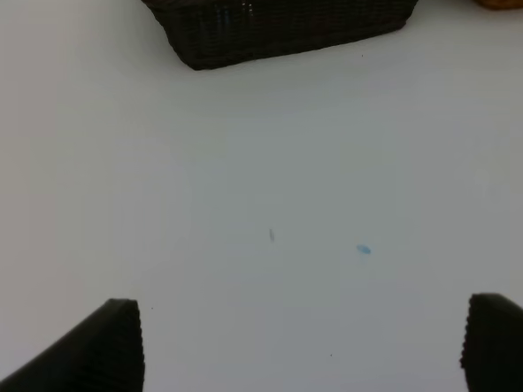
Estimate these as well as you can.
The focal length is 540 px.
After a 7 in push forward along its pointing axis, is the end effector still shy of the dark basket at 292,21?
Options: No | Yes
Yes
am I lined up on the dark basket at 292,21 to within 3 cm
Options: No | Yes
Yes
